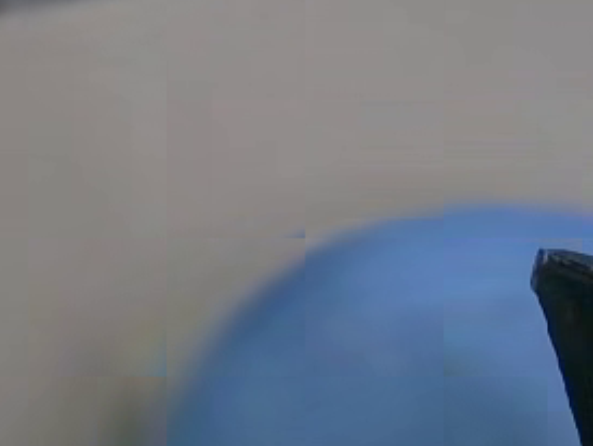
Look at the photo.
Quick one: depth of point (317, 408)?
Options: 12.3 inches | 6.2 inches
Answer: 6.2 inches
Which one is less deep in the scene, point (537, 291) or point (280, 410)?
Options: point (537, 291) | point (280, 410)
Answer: point (537, 291)
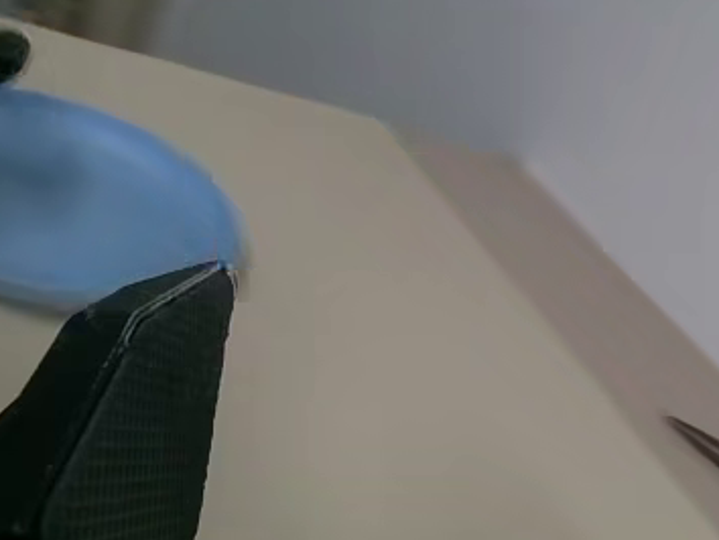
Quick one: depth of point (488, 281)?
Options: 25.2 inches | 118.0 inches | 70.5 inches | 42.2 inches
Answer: 25.2 inches
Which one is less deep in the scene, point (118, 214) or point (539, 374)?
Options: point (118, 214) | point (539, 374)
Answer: point (118, 214)
